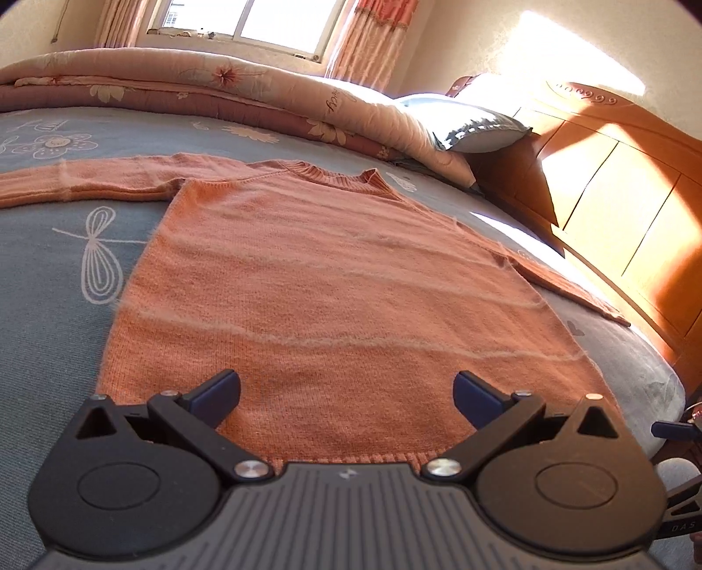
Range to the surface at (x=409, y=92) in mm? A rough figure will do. ~2141 millimetres
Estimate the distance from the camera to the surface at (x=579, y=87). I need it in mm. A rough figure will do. ~849 millimetres
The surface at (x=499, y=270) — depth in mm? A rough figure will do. ~441 millimetres
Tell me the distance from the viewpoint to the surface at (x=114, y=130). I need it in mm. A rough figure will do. ~467 millimetres
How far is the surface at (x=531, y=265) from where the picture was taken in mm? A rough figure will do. ~554 millimetres
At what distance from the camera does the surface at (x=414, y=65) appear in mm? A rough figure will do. ~2100 millimetres
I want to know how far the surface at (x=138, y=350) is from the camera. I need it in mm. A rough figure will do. ~144 millimetres
